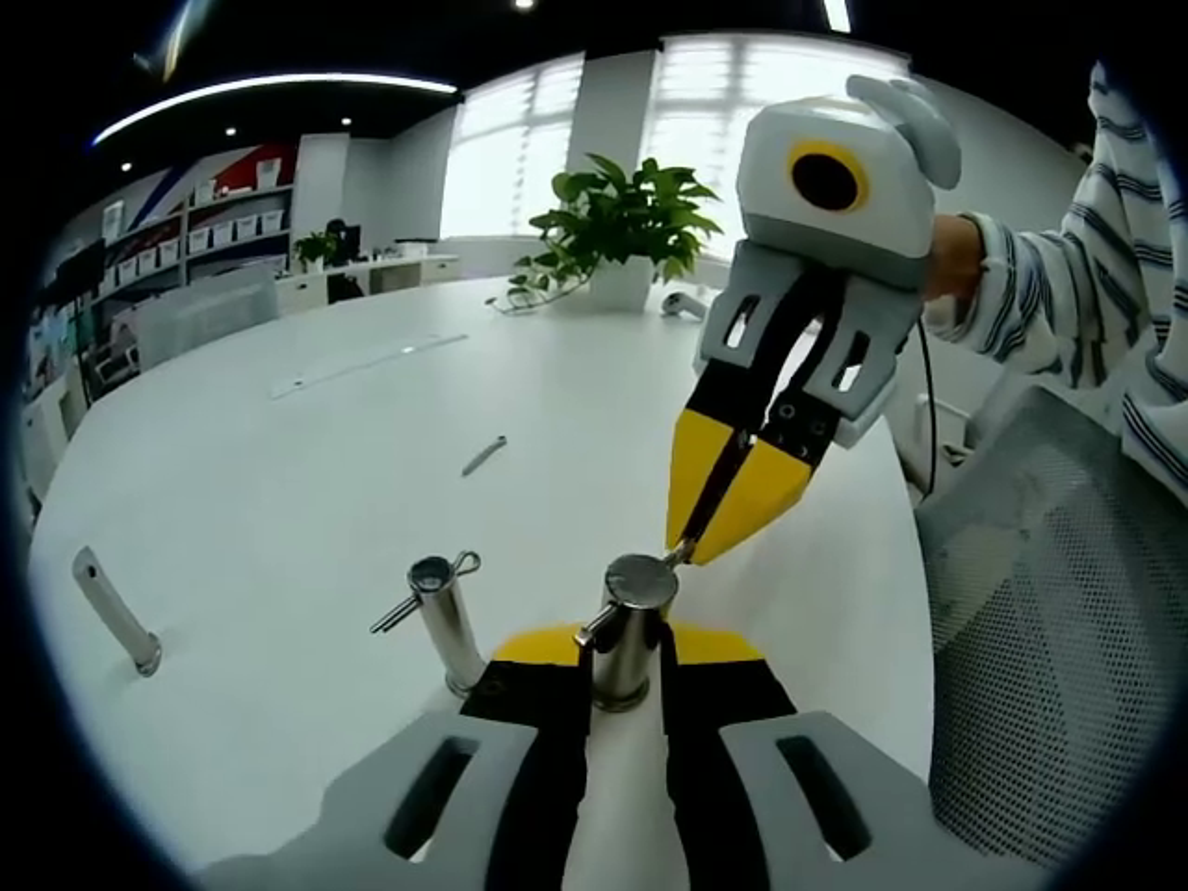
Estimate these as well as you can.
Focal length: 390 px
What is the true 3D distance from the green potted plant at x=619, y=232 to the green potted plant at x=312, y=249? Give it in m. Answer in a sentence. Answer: The segment joining the green potted plant at x=619, y=232 and the green potted plant at x=312, y=249 has a length of 2.87 m.
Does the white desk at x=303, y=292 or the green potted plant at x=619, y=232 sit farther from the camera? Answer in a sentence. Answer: When the white desk at x=303, y=292 and the green potted plant at x=619, y=232 are compared by camera distance, the farther is the white desk.
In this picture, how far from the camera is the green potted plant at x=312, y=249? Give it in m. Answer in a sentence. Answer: In camera coordinates, the green potted plant at x=312, y=249 has a depth of 1.99 m.
